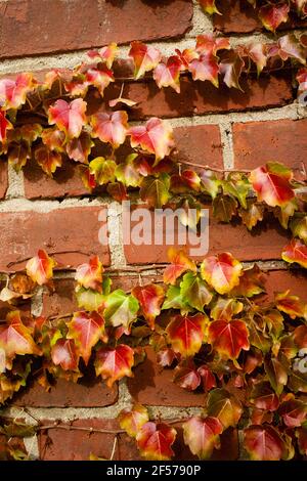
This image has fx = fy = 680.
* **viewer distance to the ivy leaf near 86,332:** 73.1 centimeters
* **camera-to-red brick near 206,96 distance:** 74.4 centimeters
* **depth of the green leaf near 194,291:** 72.1 centimeters
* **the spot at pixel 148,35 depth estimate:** 74.3 centimeters
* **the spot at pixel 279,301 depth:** 71.7 centimeters
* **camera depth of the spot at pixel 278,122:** 72.8 centimeters
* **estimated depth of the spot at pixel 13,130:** 76.5 centimeters
